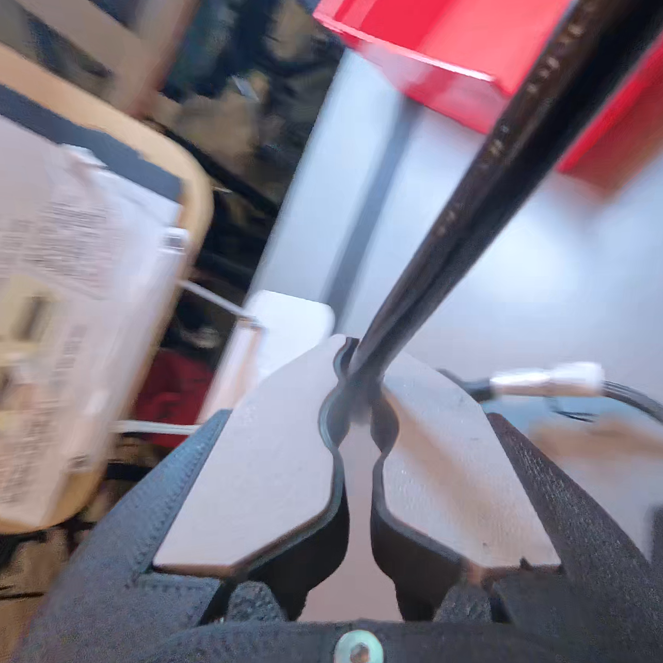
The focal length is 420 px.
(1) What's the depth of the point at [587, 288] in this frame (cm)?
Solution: 26.1
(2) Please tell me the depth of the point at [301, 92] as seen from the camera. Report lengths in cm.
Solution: 240.0
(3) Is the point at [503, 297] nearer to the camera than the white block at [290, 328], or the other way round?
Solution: point at [503, 297]
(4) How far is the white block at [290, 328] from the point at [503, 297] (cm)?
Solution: 24.7
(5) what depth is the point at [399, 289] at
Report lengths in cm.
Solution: 7.4
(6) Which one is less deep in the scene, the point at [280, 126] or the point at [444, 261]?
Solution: point at [444, 261]
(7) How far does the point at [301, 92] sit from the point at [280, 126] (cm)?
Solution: 20.1
